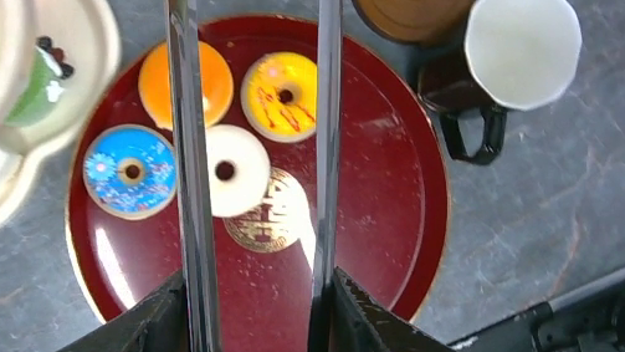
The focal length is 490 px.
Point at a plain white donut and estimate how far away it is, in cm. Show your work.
Position in the image: (230, 144)
Edge pixels: (235, 127), (243, 212)
Span in the image = √((243 - 235)² + (212 - 127)²) = 85 px
Real span ≈ 6.5 cm
Distance = focal length · real span / span in the image = 490 · 6.5 / 85 = 37.5 cm
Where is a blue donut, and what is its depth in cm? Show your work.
Position in the image: (128, 144)
Edge pixels: (129, 126), (129, 219)
Span in the image = 219 - 126 = 93 px
Real span ≈ 6.8 cm
Distance = focal length · real span / span in the image = 490 · 6.8 / 93 = 35.8 cm
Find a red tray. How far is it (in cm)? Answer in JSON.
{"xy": [394, 185], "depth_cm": 41.6}
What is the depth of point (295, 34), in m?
0.39
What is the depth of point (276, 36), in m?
0.39
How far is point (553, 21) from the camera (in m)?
0.32
